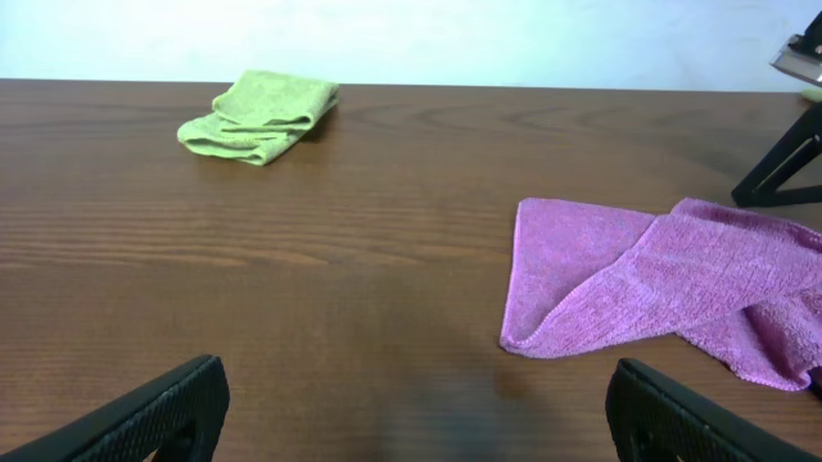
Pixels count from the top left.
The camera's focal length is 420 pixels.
Operator: Is the soft orchid-purple microfibre cloth seen at (x=703, y=271) leftward or rightward of the gripper?
Robot: Right
Operator: How far should I advance the hand so its fingertips are level with the soft orchid-purple microfibre cloth seen at (x=703, y=271)?
Robot: 21.8 cm
